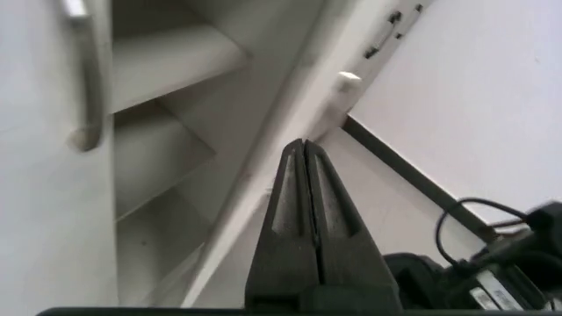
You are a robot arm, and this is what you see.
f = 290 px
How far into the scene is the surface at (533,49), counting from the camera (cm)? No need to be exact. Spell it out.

Eighty centimetres

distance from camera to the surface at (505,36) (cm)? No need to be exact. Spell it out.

Eighty-one centimetres

